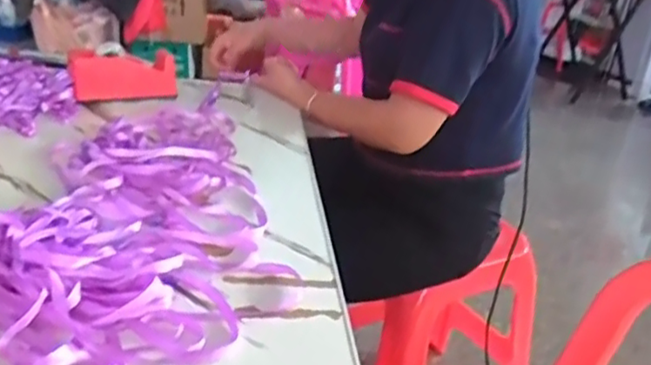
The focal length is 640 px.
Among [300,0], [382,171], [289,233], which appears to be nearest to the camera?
[289,233]

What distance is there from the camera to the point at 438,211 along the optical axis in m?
1.10

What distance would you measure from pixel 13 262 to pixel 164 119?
1.366ft

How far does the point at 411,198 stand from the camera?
110.8 centimetres

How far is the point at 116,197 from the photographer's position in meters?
0.67

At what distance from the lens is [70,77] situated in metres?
0.94

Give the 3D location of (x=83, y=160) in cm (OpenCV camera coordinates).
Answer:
(-28.2, -2.6, 75.0)

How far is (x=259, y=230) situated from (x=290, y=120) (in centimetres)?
38.3

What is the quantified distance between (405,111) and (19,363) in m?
0.62

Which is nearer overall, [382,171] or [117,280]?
[117,280]

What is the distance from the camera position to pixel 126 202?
0.66m

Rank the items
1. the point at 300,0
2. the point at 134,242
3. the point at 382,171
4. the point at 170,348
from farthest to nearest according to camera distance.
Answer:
the point at 300,0
the point at 382,171
the point at 134,242
the point at 170,348

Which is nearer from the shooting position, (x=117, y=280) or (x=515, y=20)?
(x=117, y=280)

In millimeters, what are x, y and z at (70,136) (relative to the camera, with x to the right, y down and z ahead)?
(-329, -59, 827)

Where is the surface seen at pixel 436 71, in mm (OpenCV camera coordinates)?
(174, -174, 1009)

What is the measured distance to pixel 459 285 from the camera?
109.3 centimetres

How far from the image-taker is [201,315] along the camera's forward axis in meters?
0.53

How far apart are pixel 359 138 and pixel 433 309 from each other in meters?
0.33

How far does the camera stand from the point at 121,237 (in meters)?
0.61

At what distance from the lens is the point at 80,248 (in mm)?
581

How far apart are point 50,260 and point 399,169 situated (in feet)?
2.16

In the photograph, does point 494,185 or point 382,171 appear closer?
point 494,185

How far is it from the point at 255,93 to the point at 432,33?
0.32 meters
